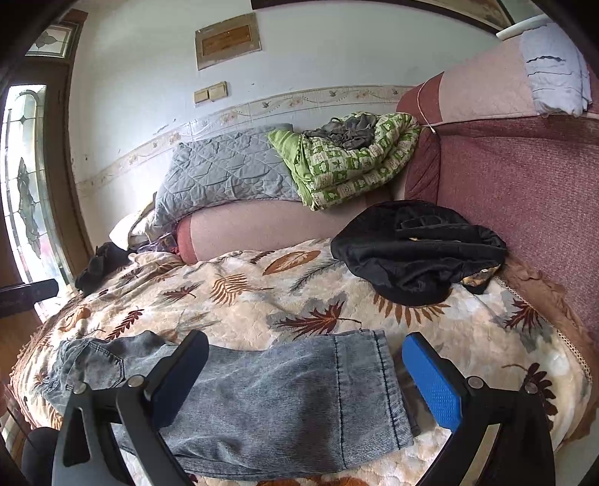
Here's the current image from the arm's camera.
farther item, pixel (203, 347) vs pixel (197, 216) = Pixel (197, 216)
depth at pixel (267, 82) = 0.87 m
depth reading for pixel (106, 297) = 0.55 m
pixel (287, 88) distance from pixel (106, 297) = 1.09 m
pixel (297, 363) distance from lens = 0.24 m
pixel (287, 88) z-depth = 0.88 m
3D distance between pixel (203, 347) and pixel (297, 363) = 0.18 m
